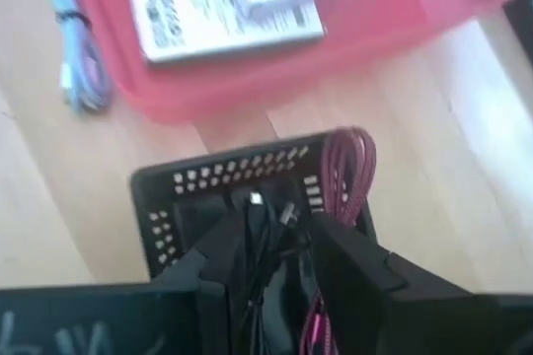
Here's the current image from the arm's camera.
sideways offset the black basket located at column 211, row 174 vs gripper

left: 3.0 centimetres

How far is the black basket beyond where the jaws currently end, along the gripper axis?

5.7 centimetres

